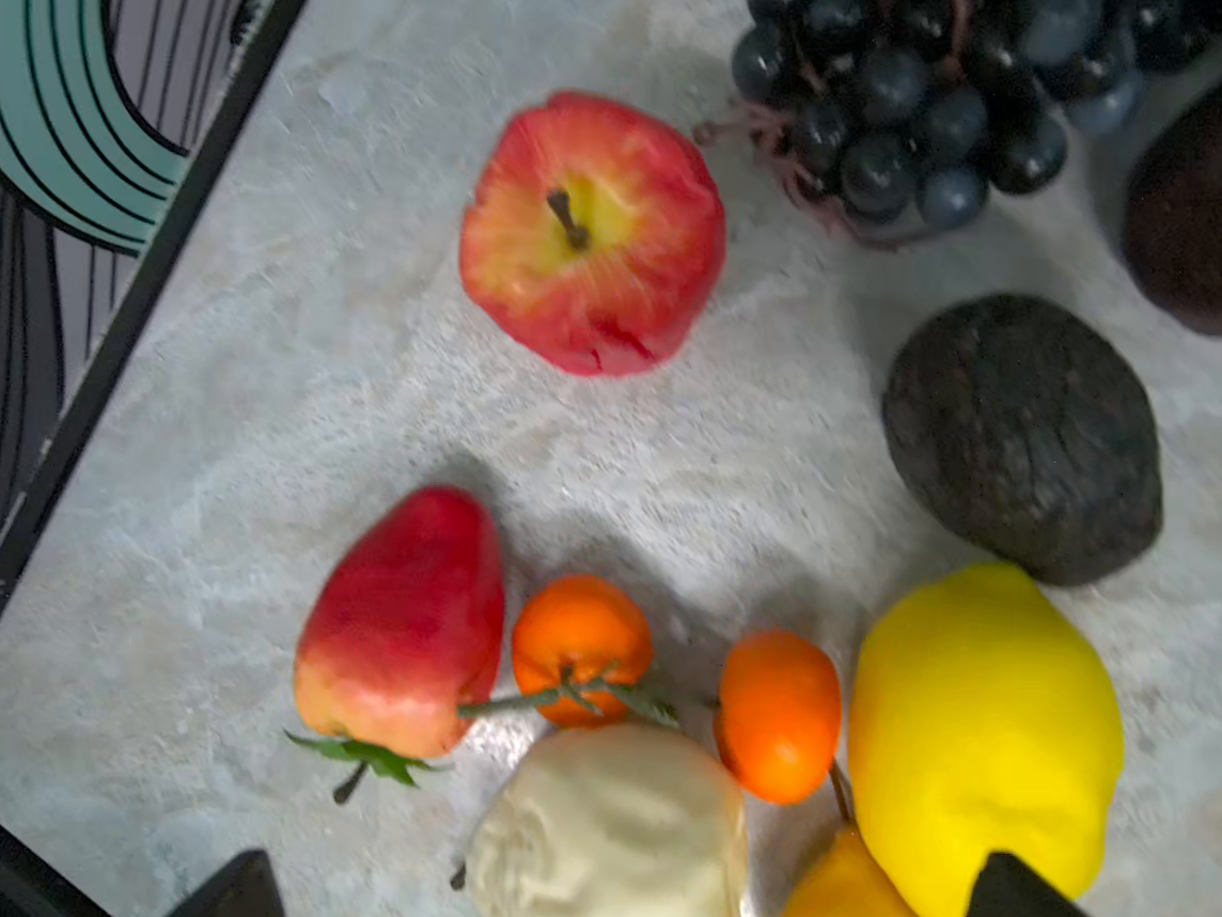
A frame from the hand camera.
Going from the red apple @ (591, 237) to the dark avocado @ (1018, 420), what are the camera-frame left/right, up/down and forward/back distances?
A: left 99 mm, down 40 mm, back 4 mm
B: right 99 mm, up 40 mm, back 4 mm
C: right 99 mm, down 40 mm, back 4 mm
D: left 99 mm, up 40 mm, back 4 mm
-> C
Tell me whether the yellow lemon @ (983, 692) needs to go down or up in the image to reach the dark avocado.
A: down
B: up
-> B
Holding the camera still, in which sideways direction must the yellow lemon be moved to be centred in the image?
A: right
B: left
-> B
